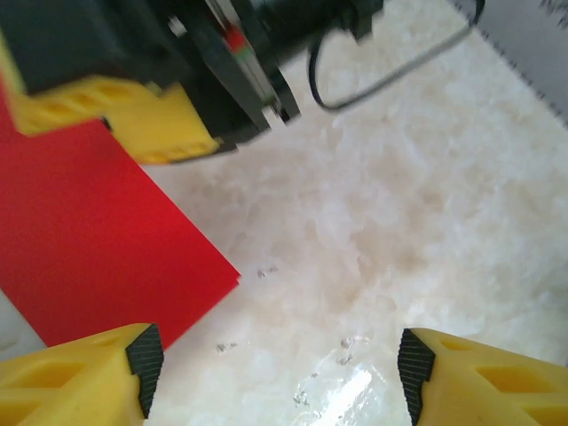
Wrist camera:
### From the camera's point of view, how much farther is pixel (561, 216) than pixel (352, 144), in millimeters? Digits only.
61

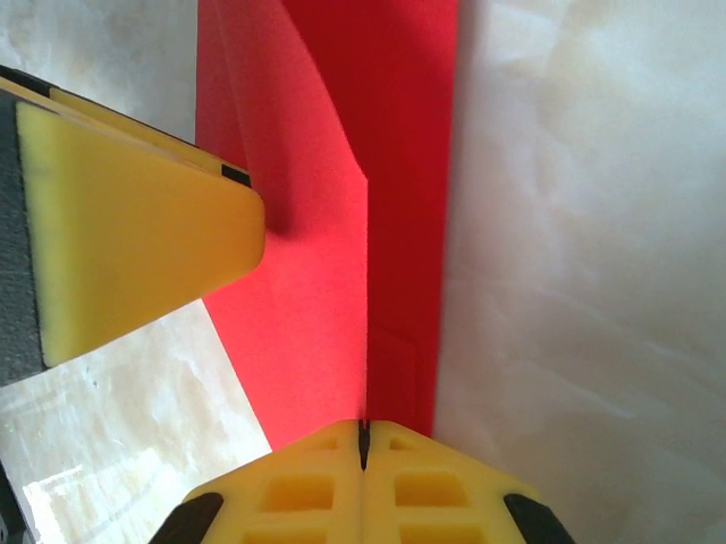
### From the camera's point of view, how much farther is pixel (180, 498) than pixel (477, 475), in millimeters? Digits only.
104

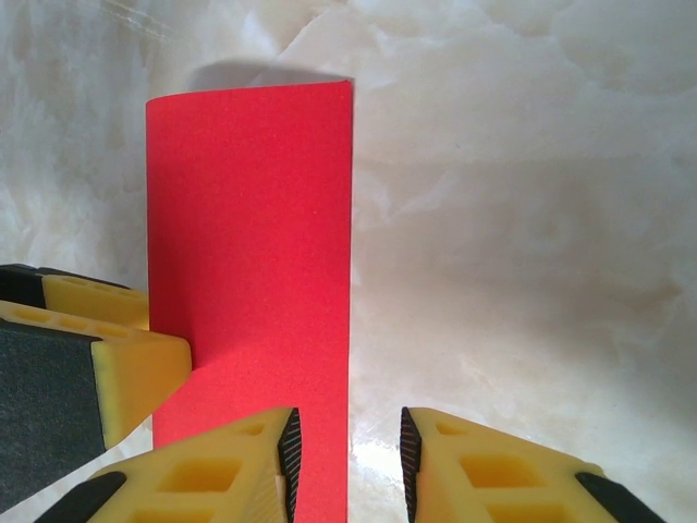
### From the camera's point of view, how much farther is pixel (186, 320) than pixel (509, 341), in millimeters? Digits only.
54

